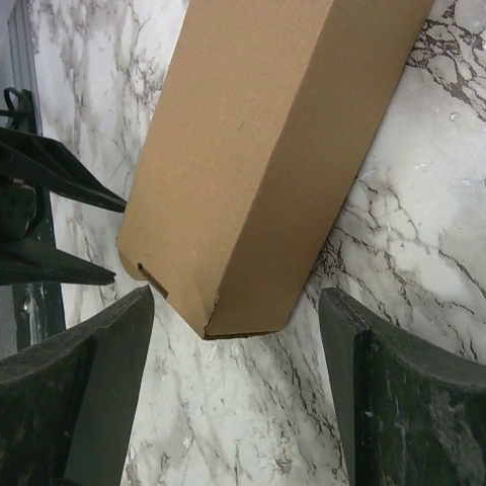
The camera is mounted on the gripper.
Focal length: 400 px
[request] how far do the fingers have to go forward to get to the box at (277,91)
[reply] Approximately 0.054 meters
